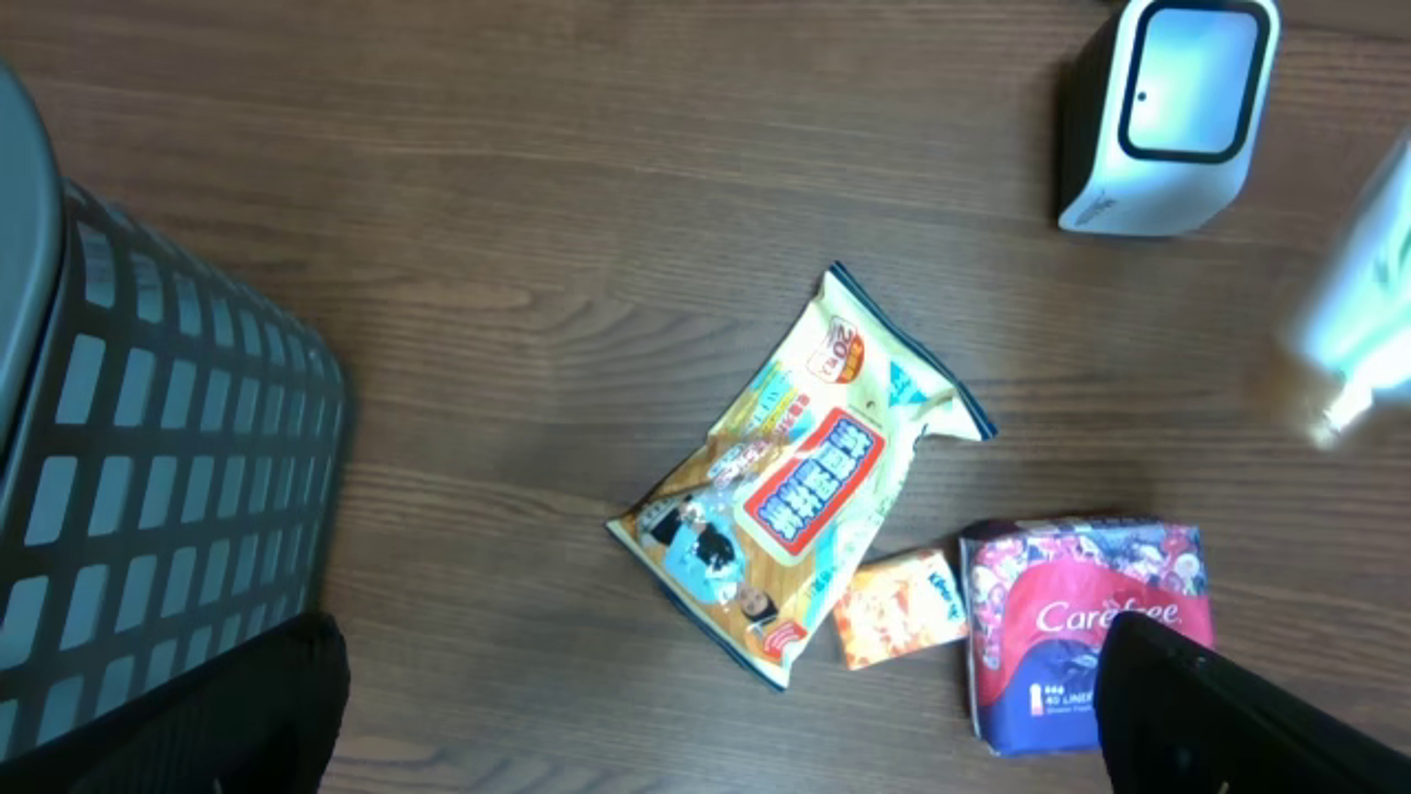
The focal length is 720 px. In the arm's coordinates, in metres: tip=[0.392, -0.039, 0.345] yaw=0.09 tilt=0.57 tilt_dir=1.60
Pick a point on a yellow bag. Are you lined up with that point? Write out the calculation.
Yellow bag: at (752, 530)
Going straight down, the gripper lands at: (684, 521)
Error right in the picture ≈ 0.040 m
Error up in the picture ≈ -0.006 m
Picture right, in the arm's axes = (cos(yaw), sin(yaw)) = (cos(0.09), sin(0.09)) = (0.996, 0.090)
Picture up, in the arm's axes = (-sin(yaw), cos(yaw)) = (-0.090, 0.996)
Move = error right × picture right + error up × picture up = 0.040 × (0.996, 0.090) + (-0.006) × (-0.090, 0.996) = (0.040, -0.002) m
Target = tip + move = (0.392, -0.039) + (0.040, -0.002) = (0.432, -0.041) m
Distance to move = √(0.040² + (-0.002)²) = 0.040 m
Lined up (within 0.02 m)? 0.040 ≥ 0.02, so no
